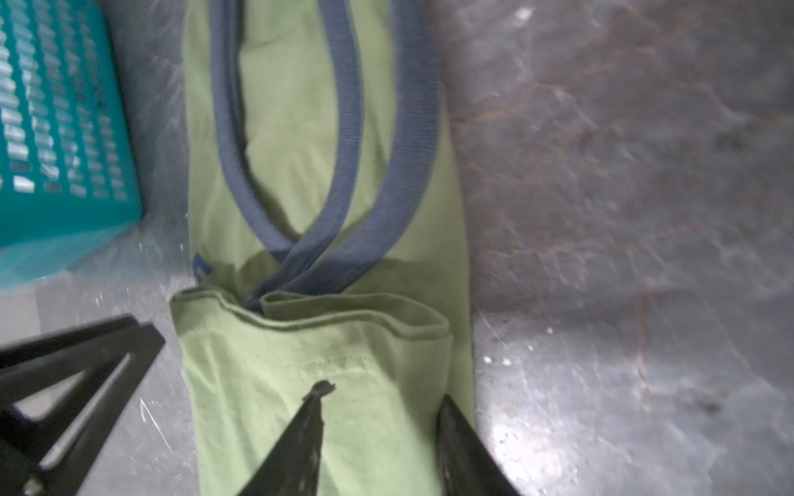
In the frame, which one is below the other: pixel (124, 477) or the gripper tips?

Pixel (124, 477) appears below the gripper tips in the frame.

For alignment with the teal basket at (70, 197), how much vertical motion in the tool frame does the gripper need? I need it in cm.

Looks like 2.8 cm up.

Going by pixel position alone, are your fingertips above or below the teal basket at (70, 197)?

In the picture, the fingertips are below the teal basket at (70, 197).

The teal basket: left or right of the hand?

I'd say left.

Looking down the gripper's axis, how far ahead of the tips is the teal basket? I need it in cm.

Looks like 13.5 cm.

